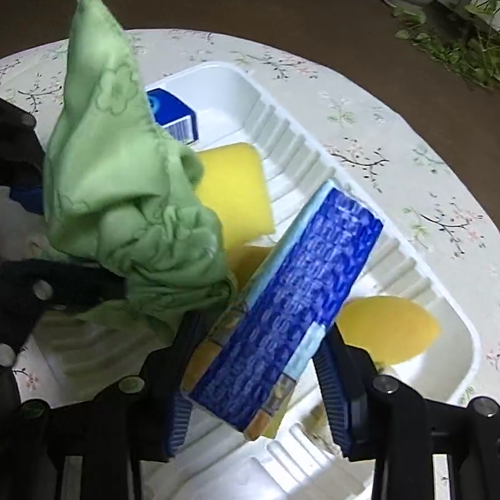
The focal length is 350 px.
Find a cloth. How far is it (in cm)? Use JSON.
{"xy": [121, 192], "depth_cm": 9.5}
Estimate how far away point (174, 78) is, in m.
0.21
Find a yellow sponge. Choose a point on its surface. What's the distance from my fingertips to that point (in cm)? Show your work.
Where the fingertips would meet: pixel (258, 328), depth ≈ 12.9 cm
Yellow sponge: pixel (239, 186), depth ≈ 18.0 cm
Forward = object depth - fingertip depth = 18.0 - 12.9 = 5.1 cm
Right of the fingertips ≈ -1.0 cm
Down from the fingertips ≈ -6.1 cm
Total distance = sqrt(forward^2 + right^2 + down^2) = sqrt(5.1^2 + (-1.0)^2 + (-6.1)^2) = 8.0 cm
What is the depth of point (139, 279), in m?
0.11
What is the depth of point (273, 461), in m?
0.15
